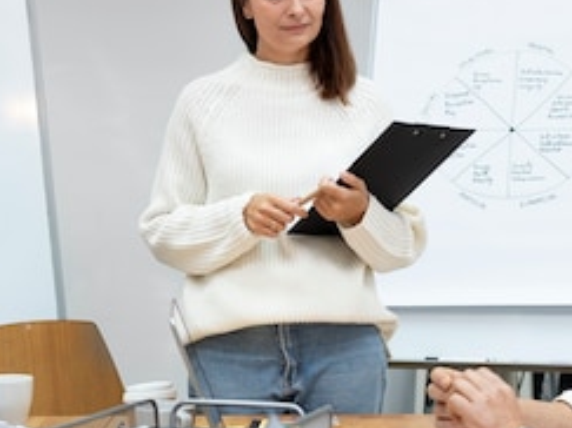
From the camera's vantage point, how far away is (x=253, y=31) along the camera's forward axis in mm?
2813

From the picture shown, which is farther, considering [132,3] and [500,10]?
[132,3]

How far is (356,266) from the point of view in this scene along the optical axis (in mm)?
2615

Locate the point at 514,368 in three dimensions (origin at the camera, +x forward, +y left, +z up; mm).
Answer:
(3121, -554, -374)

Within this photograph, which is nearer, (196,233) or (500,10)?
(196,233)

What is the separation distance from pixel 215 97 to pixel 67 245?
1.69 metres

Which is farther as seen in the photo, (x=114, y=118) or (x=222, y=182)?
(x=114, y=118)

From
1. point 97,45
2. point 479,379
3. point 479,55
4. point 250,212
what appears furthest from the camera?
point 97,45

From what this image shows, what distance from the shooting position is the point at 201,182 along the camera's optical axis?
272 centimetres

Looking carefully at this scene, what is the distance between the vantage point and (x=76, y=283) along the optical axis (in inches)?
168

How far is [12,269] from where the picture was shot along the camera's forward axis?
137 inches

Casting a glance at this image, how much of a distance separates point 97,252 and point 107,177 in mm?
247

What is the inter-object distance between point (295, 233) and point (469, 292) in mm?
794

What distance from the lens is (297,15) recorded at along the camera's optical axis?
2.64 m

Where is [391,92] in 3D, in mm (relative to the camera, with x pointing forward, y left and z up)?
(3389, -276, 315)

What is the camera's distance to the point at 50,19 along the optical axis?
422 centimetres

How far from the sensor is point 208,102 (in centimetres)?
270

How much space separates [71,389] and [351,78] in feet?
3.37

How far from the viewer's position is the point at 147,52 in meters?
4.25

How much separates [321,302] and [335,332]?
0.09m

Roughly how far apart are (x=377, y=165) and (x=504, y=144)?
1.01 m

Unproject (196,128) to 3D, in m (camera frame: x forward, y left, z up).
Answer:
(2.70, 0.18, 0.18)

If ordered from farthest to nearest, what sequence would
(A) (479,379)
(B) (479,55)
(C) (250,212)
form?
(B) (479,55) → (C) (250,212) → (A) (479,379)
